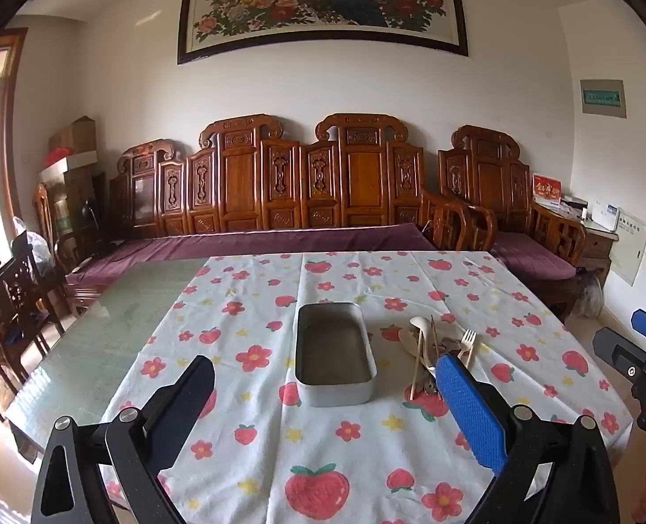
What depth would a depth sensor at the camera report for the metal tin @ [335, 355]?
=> 48.1 centimeters.
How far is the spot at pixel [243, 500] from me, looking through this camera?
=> 23.2 centimeters.
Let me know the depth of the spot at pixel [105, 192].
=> 151.6 centimeters.
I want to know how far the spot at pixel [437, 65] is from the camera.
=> 125.6 centimeters.
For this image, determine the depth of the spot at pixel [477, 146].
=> 138.5 centimeters.
